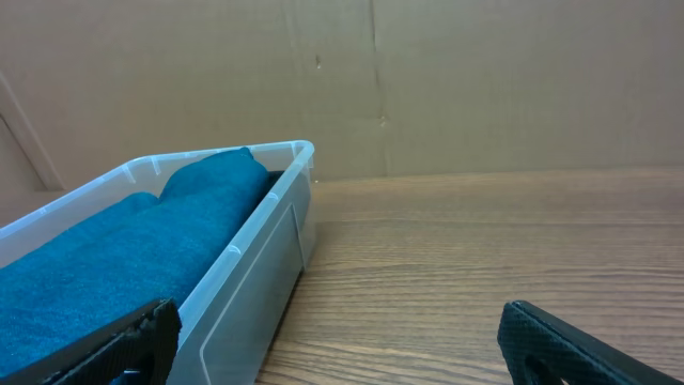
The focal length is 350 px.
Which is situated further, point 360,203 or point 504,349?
point 360,203

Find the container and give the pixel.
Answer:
[251,251]

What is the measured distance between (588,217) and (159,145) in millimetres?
787

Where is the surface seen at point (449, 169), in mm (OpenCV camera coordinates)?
(200, -39, 629)

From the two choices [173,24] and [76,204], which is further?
[173,24]

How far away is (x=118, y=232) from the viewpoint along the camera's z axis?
288mm

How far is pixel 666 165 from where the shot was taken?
0.530m

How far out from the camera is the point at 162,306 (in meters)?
0.088

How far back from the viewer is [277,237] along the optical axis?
0.334m

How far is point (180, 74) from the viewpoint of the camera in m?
0.671

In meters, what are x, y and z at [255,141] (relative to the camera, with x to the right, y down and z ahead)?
(-0.166, -0.099, 0.695)

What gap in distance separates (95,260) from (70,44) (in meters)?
0.674

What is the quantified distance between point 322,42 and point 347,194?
26.4cm

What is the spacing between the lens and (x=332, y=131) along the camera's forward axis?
2.134ft

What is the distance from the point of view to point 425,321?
331mm

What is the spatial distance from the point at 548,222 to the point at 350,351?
12.10 inches

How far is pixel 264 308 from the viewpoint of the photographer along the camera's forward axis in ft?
1.008
